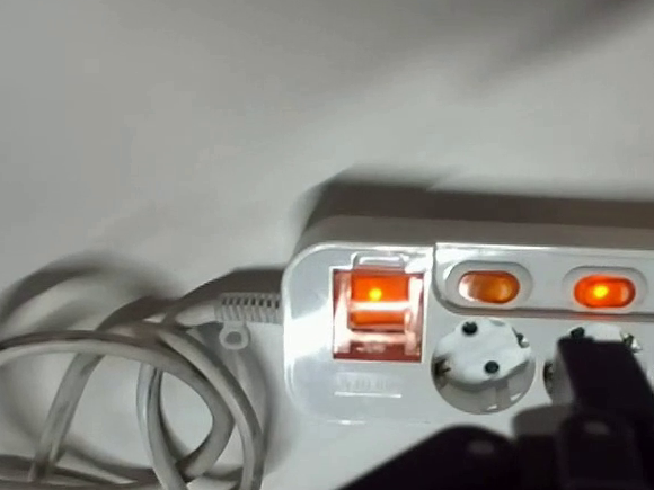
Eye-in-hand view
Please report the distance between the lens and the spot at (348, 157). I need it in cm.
Approx. 32.4 cm

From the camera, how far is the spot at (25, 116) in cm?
Approx. 33.7 cm

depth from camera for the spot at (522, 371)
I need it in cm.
Approx. 30.7 cm

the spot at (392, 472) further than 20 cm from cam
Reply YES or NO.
NO

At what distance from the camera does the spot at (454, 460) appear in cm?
Approx. 11.4 cm

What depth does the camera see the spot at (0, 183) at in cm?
Approx. 34.6 cm

